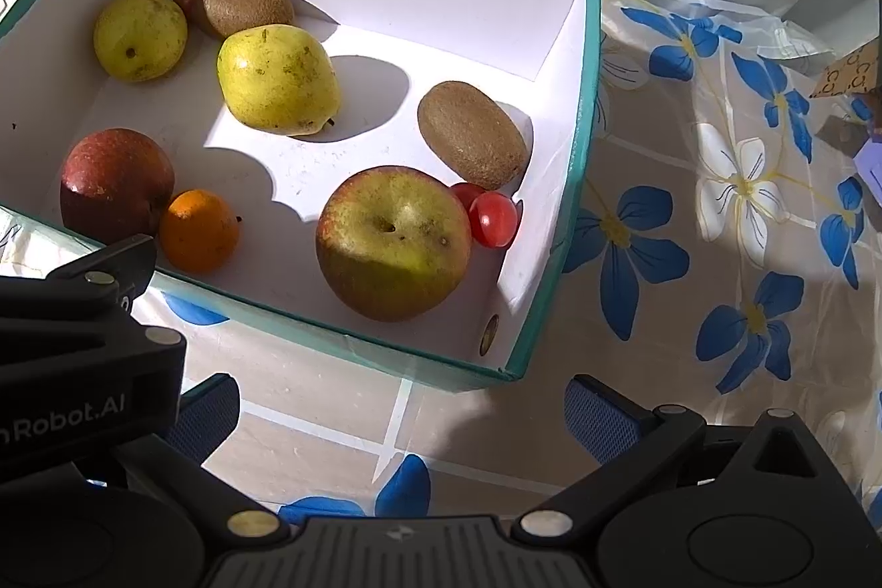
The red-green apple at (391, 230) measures 2.7 in across.
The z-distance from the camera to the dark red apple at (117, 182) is 8.2 in.
